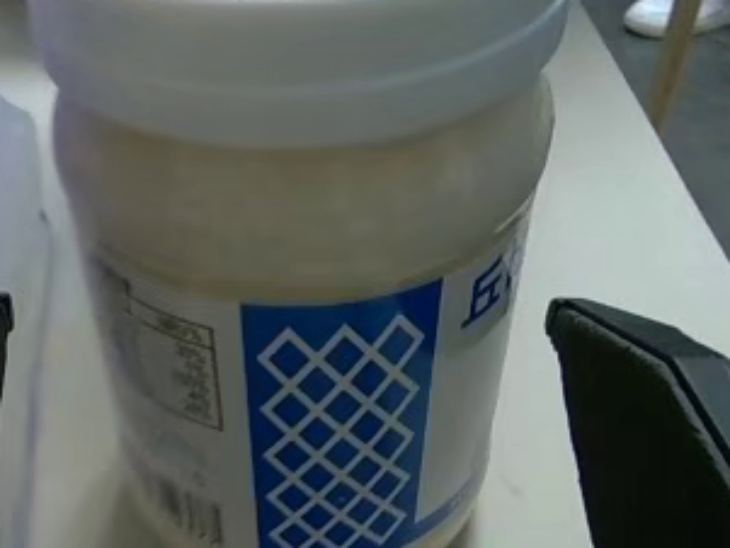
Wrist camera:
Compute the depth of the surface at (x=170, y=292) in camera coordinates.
4.3 in.
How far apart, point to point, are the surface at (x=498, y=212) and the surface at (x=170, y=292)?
1.5 in.
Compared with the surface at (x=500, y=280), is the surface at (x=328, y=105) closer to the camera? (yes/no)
Yes.
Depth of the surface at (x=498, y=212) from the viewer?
4.5 in.
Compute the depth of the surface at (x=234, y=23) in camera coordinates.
3.4 in.
